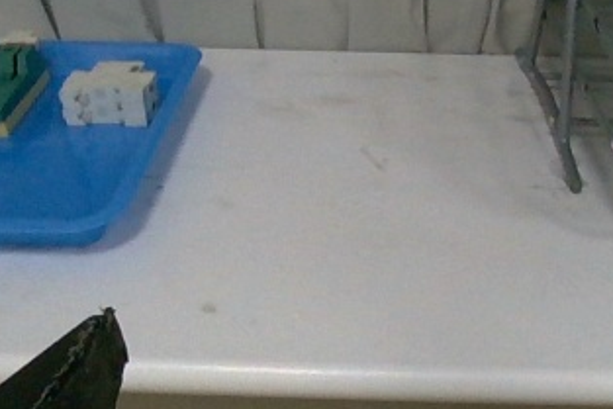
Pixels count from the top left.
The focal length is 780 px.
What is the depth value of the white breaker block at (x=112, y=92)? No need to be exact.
68 centimeters
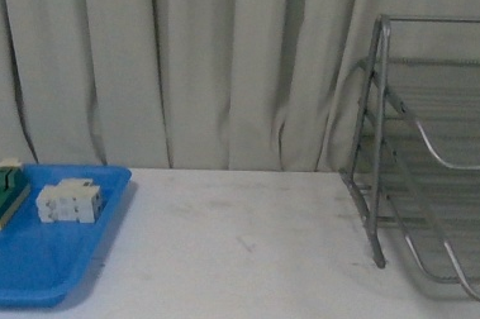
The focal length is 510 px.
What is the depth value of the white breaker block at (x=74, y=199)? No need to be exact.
66 centimeters
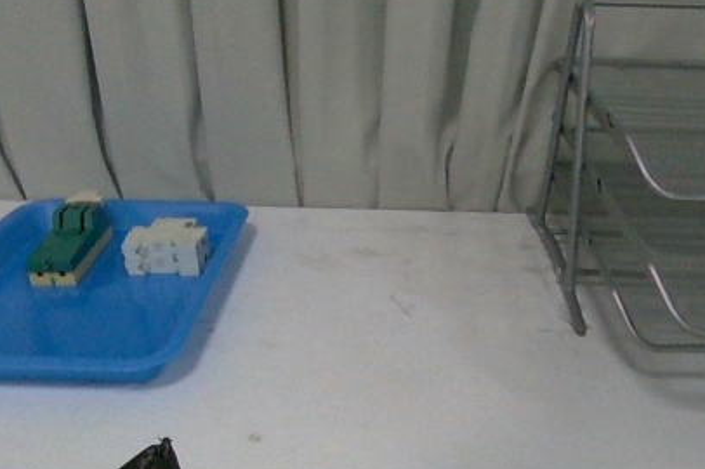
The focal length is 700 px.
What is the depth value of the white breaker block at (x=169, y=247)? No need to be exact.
68 centimeters
